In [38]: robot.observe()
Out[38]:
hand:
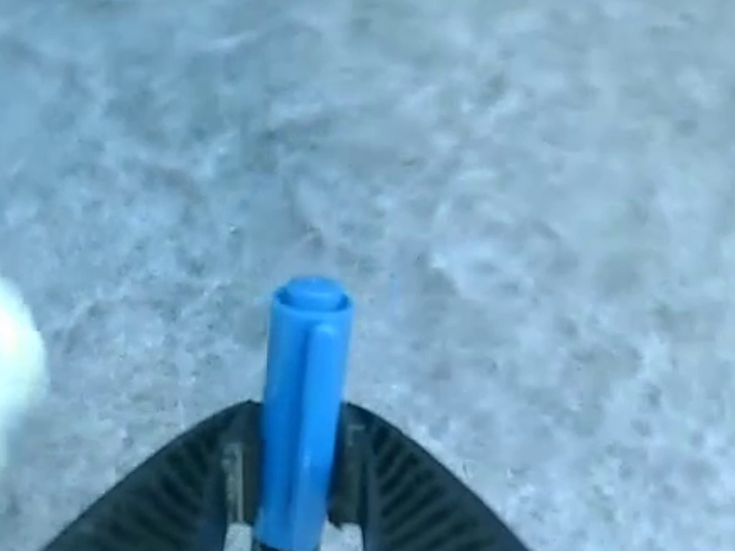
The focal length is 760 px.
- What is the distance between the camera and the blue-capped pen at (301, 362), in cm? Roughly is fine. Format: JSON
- {"value_cm": 11}
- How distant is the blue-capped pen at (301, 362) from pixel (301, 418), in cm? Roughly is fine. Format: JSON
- {"value_cm": 1}
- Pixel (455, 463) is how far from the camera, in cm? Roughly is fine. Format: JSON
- {"value_cm": 18}
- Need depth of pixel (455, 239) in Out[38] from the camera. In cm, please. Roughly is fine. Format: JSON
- {"value_cm": 16}
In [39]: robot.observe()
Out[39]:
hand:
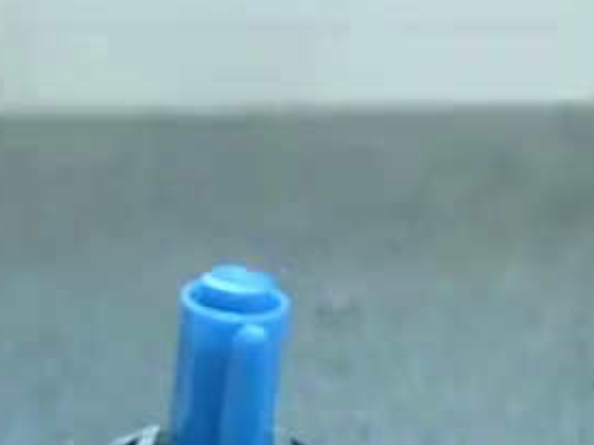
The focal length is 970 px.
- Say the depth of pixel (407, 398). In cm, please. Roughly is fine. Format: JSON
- {"value_cm": 35}
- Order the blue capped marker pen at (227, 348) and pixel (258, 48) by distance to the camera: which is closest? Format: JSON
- {"value": "blue capped marker pen at (227, 348)"}
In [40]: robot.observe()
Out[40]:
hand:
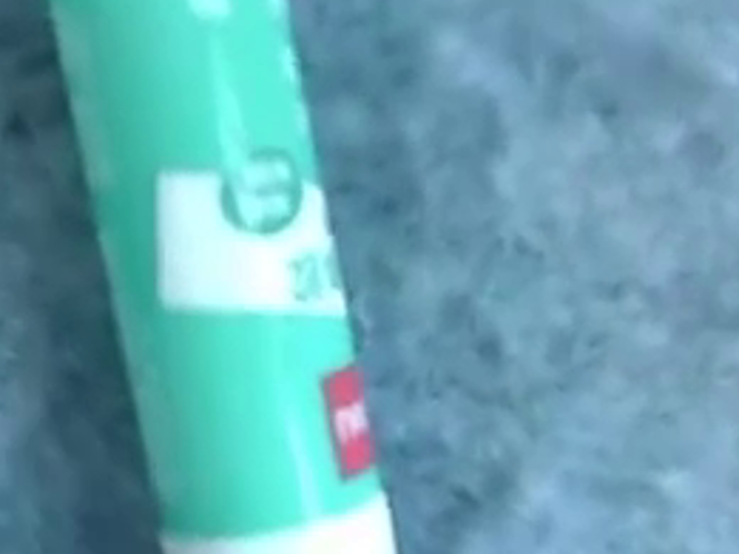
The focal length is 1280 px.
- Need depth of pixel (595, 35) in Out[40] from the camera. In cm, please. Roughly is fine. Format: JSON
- {"value_cm": 12}
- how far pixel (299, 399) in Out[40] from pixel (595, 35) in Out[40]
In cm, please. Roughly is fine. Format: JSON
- {"value_cm": 4}
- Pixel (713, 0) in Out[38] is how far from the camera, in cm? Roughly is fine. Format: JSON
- {"value_cm": 16}
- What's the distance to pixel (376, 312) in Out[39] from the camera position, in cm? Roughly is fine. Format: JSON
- {"value_cm": 38}
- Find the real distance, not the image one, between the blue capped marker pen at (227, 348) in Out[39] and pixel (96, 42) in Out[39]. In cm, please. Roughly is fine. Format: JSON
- {"value_cm": 43}
